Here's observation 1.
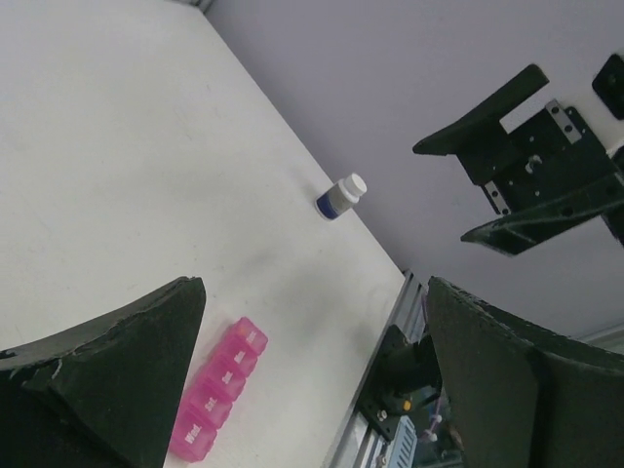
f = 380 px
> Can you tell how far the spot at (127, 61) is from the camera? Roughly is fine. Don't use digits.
Five hundred twenty-four millimetres
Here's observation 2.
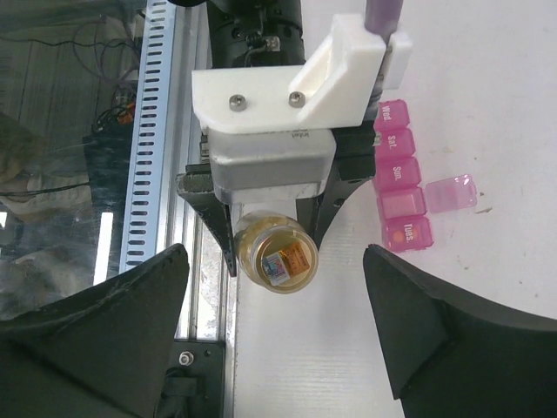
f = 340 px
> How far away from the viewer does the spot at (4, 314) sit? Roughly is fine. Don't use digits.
Three hundred fifty-five millimetres
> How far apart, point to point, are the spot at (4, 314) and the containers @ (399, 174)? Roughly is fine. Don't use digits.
Four hundred twenty-eight millimetres
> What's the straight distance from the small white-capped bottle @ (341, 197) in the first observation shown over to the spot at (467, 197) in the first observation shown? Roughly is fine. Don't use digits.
Two hundred seventy millimetres
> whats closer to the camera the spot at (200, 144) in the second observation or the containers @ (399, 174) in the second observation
The spot at (200, 144) in the second observation
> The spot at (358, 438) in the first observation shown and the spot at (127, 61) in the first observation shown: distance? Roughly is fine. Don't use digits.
Five hundred eighty-five millimetres
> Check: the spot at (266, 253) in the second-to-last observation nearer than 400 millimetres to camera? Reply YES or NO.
NO
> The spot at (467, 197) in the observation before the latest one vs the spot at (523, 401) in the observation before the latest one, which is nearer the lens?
The spot at (523, 401) in the observation before the latest one
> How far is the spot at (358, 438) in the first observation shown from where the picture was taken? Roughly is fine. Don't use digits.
Four hundred sixty-nine millimetres
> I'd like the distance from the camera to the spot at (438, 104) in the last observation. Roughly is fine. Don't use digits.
Three hundred forty millimetres
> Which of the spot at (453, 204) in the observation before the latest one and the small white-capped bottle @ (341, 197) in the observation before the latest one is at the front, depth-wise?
The small white-capped bottle @ (341, 197) in the observation before the latest one
